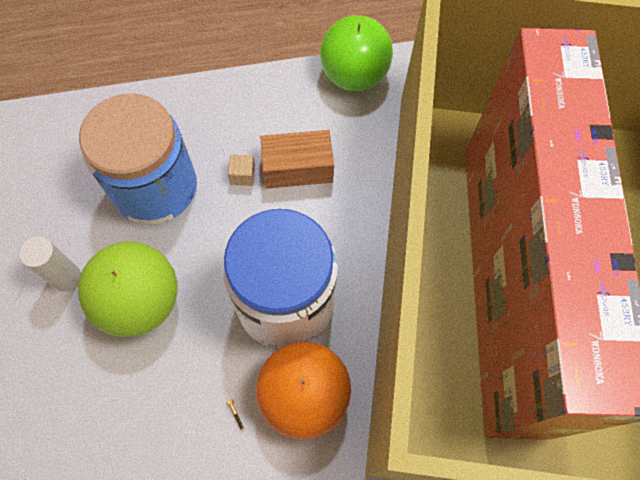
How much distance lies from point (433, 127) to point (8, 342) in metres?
0.459

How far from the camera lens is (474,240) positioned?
577 mm

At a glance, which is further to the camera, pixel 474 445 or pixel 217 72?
pixel 217 72

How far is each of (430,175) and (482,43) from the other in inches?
5.31

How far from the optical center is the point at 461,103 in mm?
634

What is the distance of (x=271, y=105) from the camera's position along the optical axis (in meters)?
0.650

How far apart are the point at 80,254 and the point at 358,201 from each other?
27.3 centimetres

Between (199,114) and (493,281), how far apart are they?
346 millimetres

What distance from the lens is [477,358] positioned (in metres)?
0.549

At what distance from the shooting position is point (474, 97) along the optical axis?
622 mm

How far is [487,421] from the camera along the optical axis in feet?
1.691

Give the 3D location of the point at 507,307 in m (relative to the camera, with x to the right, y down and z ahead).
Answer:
(0.144, 0.052, 0.470)

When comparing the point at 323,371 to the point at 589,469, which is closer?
the point at 323,371

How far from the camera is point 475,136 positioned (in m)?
0.586

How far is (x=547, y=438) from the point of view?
0.512 meters

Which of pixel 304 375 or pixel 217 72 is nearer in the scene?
pixel 304 375

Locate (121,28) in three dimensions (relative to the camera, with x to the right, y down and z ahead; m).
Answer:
(-0.496, -0.528, 1.531)
